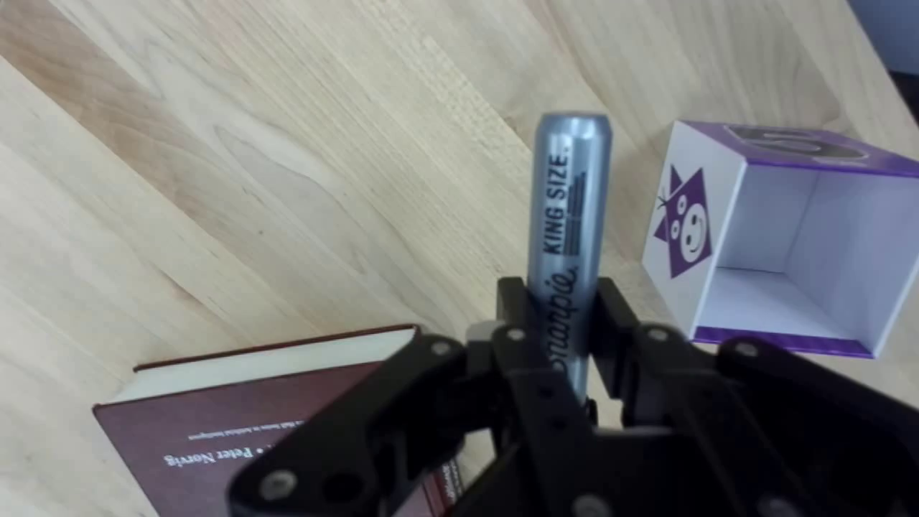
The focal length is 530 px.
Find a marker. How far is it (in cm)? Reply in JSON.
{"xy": [572, 146], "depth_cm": 14.1}
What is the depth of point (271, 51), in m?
0.261
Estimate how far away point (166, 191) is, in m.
0.295
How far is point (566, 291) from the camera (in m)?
0.156
